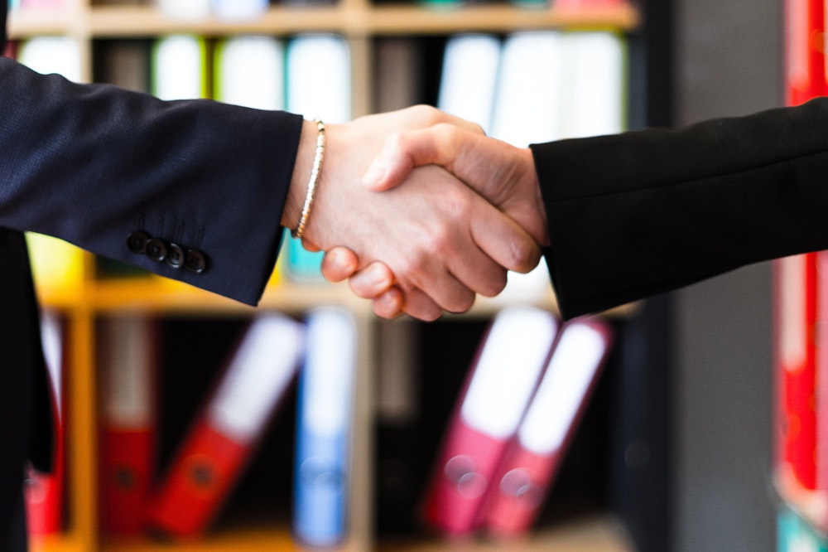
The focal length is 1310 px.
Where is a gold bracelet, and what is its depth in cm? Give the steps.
Position in the image: (312, 179)
Opposite edges: (300, 237), (323, 123)
Apparent span = sqrt((323 - 300)^2 + (237 - 123)^2) = 116 px
True span: about 6.3 cm
Distance = focal length * true span / apparent span = 1310 * 6.3 / 116 = 71.1 cm
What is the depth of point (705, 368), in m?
1.02
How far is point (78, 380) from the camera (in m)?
1.05
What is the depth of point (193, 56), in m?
1.04
